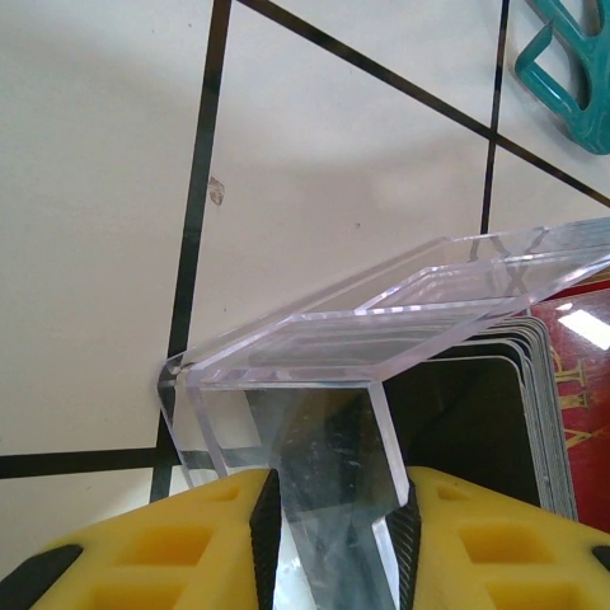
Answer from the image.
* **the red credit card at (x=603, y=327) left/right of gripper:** Right
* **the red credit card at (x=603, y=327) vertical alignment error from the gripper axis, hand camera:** Up 0.9 inches
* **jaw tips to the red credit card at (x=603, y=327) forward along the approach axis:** 0.9 inches
